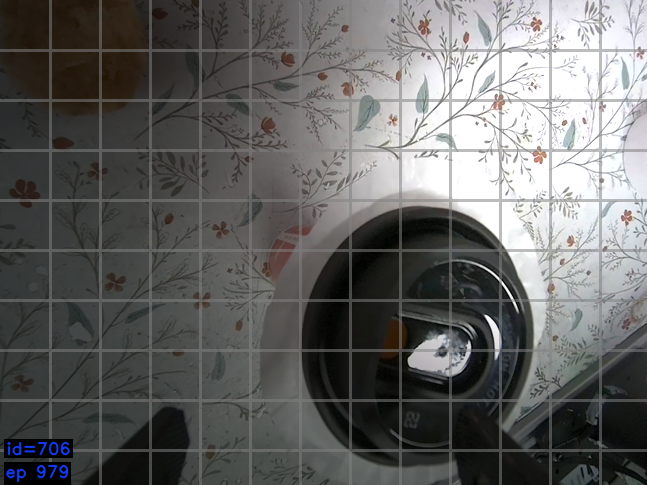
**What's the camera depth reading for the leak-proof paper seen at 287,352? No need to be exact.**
115 millimetres.

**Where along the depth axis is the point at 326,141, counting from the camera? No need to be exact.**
284 millimetres.

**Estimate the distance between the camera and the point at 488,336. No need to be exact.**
116 millimetres.

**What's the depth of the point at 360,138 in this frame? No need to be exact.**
292 millimetres.

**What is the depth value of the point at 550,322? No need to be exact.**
379 millimetres.

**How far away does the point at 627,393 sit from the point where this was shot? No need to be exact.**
412 millimetres.

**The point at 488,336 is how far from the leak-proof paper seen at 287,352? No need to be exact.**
71 millimetres.

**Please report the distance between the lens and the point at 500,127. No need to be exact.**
331 millimetres.

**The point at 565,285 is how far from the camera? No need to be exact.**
379 millimetres.

